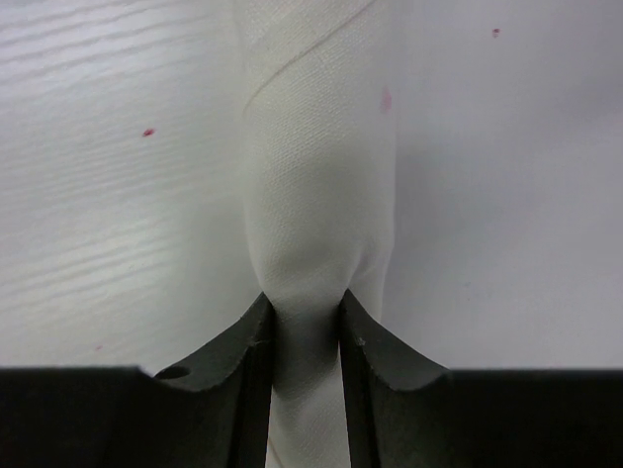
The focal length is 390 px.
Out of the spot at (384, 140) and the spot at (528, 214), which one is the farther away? The spot at (528, 214)
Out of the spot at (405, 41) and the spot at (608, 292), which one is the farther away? The spot at (608, 292)
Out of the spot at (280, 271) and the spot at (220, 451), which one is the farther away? The spot at (280, 271)
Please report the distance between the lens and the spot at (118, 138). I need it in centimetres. 12.8 cm
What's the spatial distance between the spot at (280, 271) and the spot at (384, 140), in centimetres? 6.0 cm
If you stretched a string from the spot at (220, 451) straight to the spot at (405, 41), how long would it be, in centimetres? 14.1 cm
